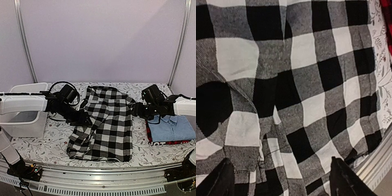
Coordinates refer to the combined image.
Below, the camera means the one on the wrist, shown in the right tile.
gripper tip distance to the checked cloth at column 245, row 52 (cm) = 9.6
